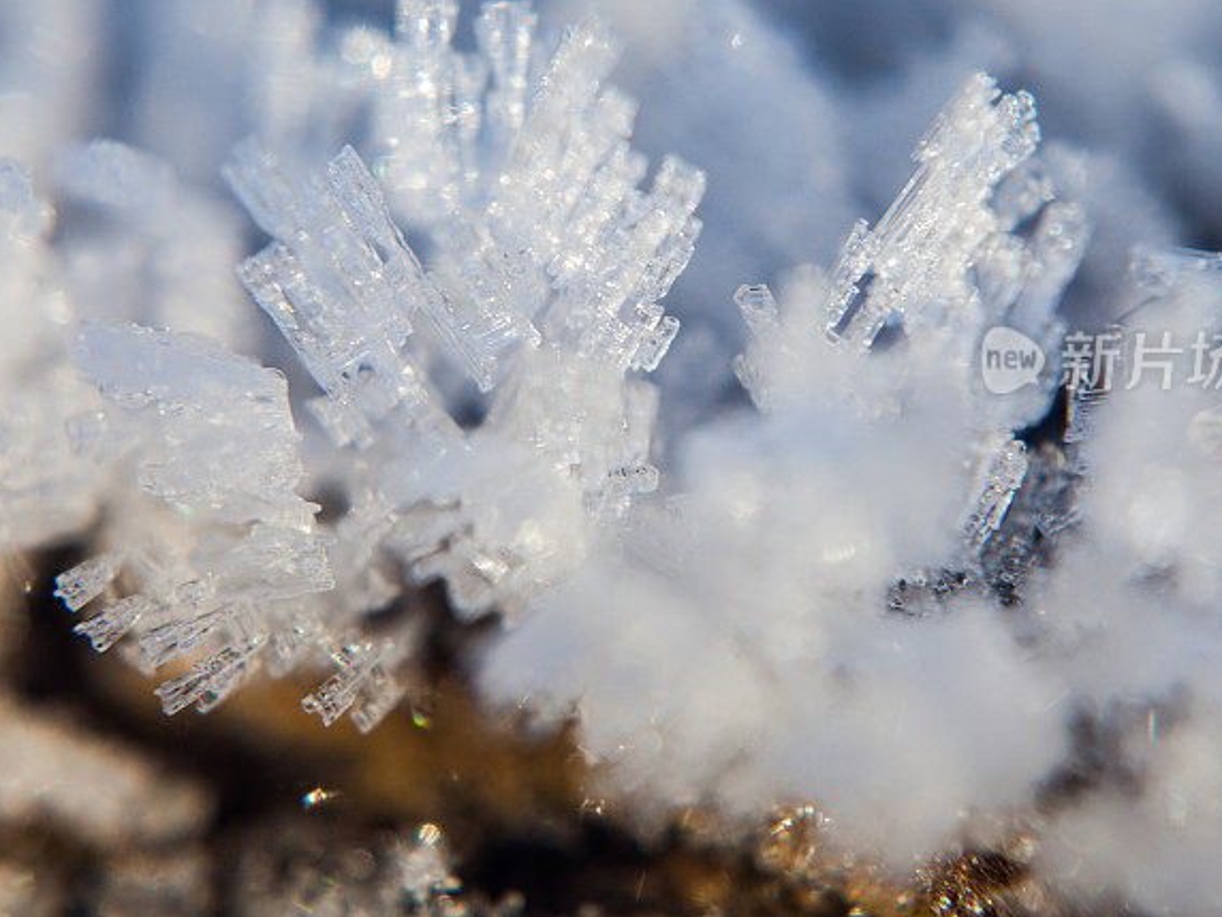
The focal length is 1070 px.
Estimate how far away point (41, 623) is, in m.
0.019
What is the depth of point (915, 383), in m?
0.018
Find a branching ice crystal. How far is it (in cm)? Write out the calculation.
Position in the image: (400, 364)
Opposite edges: (163, 704), (612, 43)
Size in pixels = √((612 - 163)² + (704 - 43)²) = 799 px
Real size ≈ 1.3 cm
Depth = focal length × real size / size in pixels = 1070 × 1.3 / 799 = 1.7 cm
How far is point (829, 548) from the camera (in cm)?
1.7
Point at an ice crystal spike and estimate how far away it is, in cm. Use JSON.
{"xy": [932, 216], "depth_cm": 1.8}
